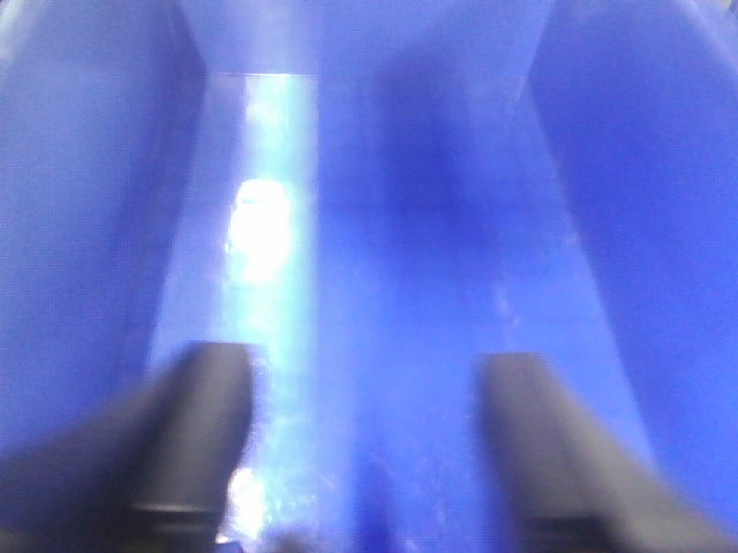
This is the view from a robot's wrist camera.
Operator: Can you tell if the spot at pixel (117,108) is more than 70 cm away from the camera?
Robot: No
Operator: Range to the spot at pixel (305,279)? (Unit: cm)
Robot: 36.8 cm
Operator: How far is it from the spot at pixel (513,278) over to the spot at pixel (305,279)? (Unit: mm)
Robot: 137 mm
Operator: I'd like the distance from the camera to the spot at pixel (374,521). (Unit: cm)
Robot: 28.4 cm
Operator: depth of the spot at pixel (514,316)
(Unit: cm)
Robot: 35.8 cm
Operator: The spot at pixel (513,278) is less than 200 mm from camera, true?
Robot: No
